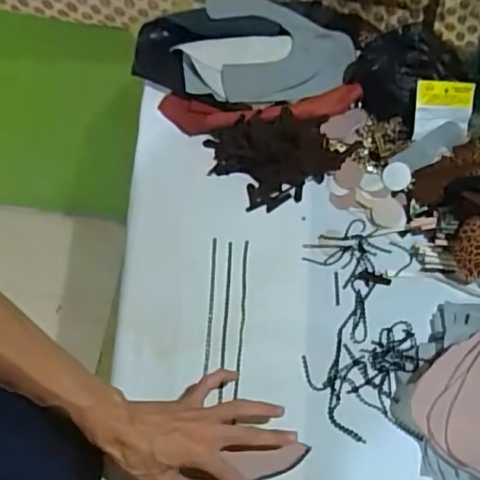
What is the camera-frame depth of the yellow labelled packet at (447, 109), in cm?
69.4
